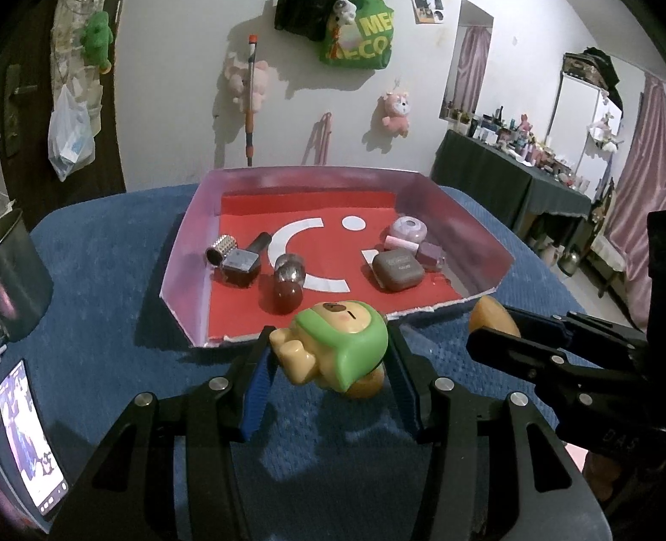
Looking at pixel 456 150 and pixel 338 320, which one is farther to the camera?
pixel 456 150

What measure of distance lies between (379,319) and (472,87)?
1.798m

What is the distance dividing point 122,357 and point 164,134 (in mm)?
1238

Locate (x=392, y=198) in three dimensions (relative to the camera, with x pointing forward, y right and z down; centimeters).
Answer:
(38.8, 9.1, -11.1)

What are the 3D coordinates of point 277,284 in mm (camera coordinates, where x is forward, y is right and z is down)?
(224, -48, 12)

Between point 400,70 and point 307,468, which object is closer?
point 307,468

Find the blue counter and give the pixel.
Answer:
[106, 301]

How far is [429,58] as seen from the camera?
101.3 cm

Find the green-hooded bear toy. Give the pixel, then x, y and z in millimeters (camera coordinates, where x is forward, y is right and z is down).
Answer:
(336, 346), at (91, 1, 27)

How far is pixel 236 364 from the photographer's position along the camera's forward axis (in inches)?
3.53

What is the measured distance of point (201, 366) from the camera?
0.584 feet

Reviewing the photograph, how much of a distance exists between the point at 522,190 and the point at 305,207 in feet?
3.717

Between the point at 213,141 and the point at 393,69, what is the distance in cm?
98.3

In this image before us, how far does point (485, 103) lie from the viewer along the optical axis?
1.269m

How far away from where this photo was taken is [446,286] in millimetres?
283

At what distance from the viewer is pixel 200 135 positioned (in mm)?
1022

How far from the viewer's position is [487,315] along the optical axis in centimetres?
12.0

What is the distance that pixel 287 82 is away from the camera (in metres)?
0.976

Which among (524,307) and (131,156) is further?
(131,156)
